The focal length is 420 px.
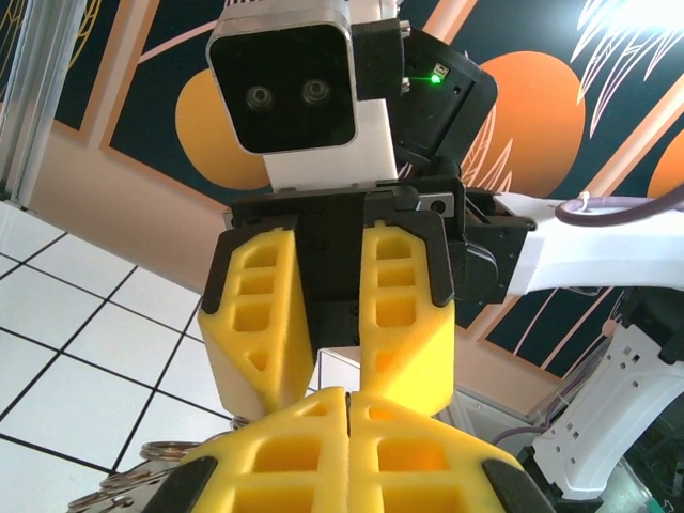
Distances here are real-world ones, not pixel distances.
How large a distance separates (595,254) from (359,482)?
28.0 cm

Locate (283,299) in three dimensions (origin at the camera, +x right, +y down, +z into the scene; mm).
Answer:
(-16, 12, 121)

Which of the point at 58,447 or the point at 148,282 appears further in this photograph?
the point at 148,282

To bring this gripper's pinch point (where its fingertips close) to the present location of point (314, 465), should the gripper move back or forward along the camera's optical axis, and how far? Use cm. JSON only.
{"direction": "back", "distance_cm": 2.2}

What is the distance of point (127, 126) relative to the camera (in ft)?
1.97

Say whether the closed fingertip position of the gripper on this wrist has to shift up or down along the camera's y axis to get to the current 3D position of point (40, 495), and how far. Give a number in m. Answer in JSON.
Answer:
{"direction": "down", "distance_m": 0.146}

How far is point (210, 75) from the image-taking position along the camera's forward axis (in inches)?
22.62

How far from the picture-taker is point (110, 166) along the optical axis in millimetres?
620

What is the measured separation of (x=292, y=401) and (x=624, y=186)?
733 mm

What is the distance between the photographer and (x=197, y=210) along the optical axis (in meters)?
0.65

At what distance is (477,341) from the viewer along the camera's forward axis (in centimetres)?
78.1

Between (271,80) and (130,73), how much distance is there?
0.55 meters

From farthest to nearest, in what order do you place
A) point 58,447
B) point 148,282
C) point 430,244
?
point 148,282 → point 58,447 → point 430,244

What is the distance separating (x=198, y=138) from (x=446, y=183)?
1.728 ft

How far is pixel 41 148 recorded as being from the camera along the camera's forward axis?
0.60 meters

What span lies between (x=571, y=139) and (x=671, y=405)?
0.39 m

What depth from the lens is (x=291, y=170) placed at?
0.17 meters

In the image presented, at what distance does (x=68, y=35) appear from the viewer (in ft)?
1.76

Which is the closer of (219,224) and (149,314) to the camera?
(149,314)

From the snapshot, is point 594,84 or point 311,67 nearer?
point 311,67

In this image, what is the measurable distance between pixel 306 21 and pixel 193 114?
1.753 ft

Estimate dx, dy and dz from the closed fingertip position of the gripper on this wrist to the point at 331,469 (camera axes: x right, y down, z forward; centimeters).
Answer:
(-0.3, -0.3, -3.2)

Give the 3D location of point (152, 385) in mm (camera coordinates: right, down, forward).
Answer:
(-202, 136, 452)

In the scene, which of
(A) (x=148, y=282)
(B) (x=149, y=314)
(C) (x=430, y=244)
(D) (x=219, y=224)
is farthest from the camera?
(D) (x=219, y=224)

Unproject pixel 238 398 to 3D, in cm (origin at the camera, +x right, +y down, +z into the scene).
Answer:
(-2.7, 3.7, 11.1)

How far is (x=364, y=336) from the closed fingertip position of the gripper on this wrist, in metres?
0.02

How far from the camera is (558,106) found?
604 millimetres
